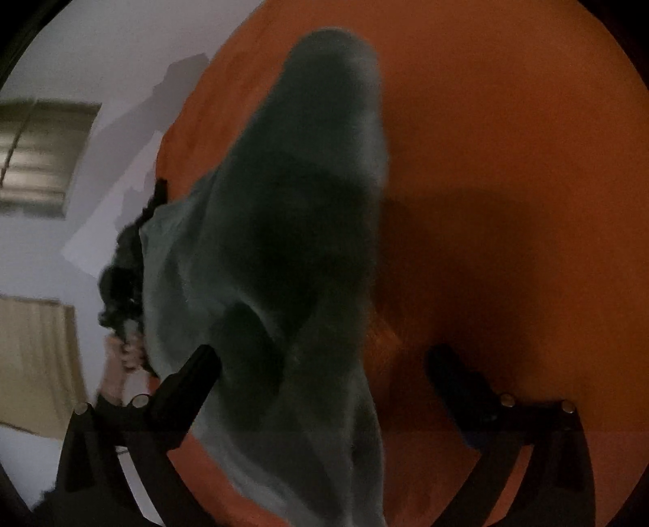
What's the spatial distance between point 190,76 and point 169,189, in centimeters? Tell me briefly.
That's roughly 76.6 centimetres.
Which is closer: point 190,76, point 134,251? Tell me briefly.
Pretty sure it's point 134,251.
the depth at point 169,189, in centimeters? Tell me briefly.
About 35.5 centimetres from the camera.
